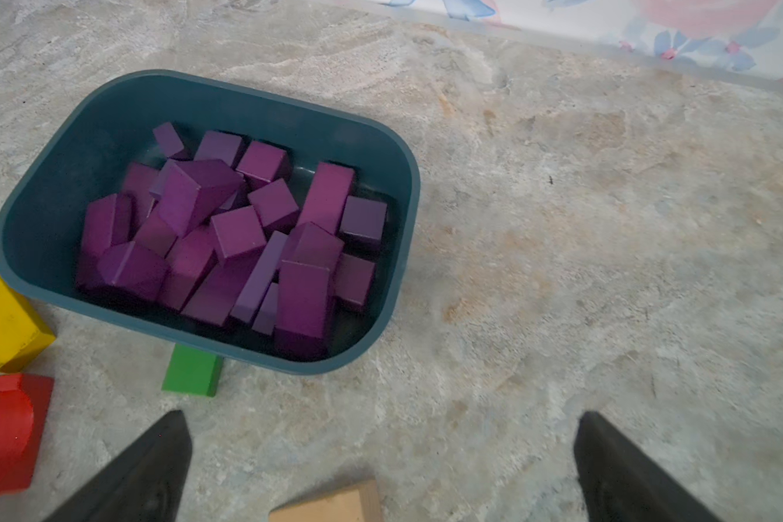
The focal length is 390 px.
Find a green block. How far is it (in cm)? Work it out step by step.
Location: (192, 367)
Endpoints: (168, 366), (218, 379)
Apparent size = sqrt((218 - 168)^2 + (379 - 366)^2) = 52 px
Physical size ≈ 3.2 cm
Distance from the camera = focal length * physical size / apparent size = 390 * 3.2 / 52 = 24.0 cm
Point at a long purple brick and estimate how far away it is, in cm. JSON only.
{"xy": [212, 302], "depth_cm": 26.3}
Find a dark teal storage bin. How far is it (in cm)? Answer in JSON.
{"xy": [103, 137], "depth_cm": 28.4}
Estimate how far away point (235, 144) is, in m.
0.307
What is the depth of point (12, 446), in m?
0.229
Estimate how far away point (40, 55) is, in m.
0.387
